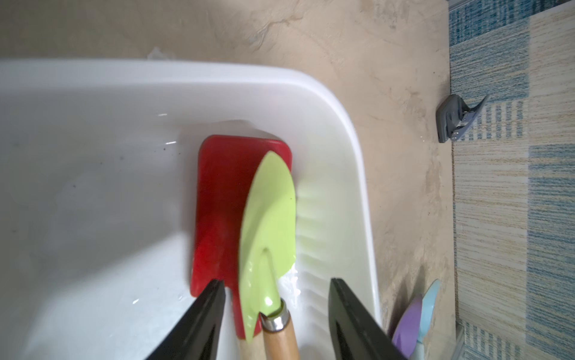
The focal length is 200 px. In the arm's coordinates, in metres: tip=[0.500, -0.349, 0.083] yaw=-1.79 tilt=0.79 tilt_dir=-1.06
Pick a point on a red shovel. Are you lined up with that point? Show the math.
Red shovel: at (217, 192)
Going straight down, the gripper lands at: (259, 275)
Error right in the image ~ -0.018 m
Error up in the image ~ 0.042 m
Image right, in the arm's axes = (cos(yaw), sin(yaw)) = (cos(-1.79), sin(-1.79)) = (-0.217, -0.976)
Image up, in the arm's axes = (-sin(yaw), cos(yaw)) = (0.976, -0.217)
Move = error right * image right + error up * image up = -0.018 * (-0.217, -0.976) + 0.042 * (0.976, -0.217) = (0.045, 0.008) m
New position = tip + move = (0.500, -0.349) + (0.045, 0.008) = (0.545, -0.341) m
Length of the move = sqrt(0.045**2 + 0.008**2) = 0.046 m
Lined up (within 0.02 m)? 0.046 >= 0.02, so no
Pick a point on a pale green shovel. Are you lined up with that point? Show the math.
Pale green shovel: at (267, 218)
Going straight down, the gripper lands at: (259, 275)
Error right in the image ~ 0.004 m
Error up in the image ~ 0.029 m
Image right, in the arm's axes = (cos(yaw), sin(yaw)) = (cos(-1.79), sin(-1.79)) = (-0.217, -0.976)
Image up, in the arm's axes = (-sin(yaw), cos(yaw)) = (0.976, -0.217)
Move = error right * image right + error up * image up = 0.004 * (-0.217, -0.976) + 0.029 * (0.976, -0.217) = (0.027, -0.010) m
New position = tip + move = (0.500, -0.349) + (0.027, -0.010) = (0.527, -0.359) m
Length of the move = sqrt(0.027**2 + (-0.010)**2) = 0.029 m
Lined up (within 0.02 m)? 0.029 >= 0.02, so no
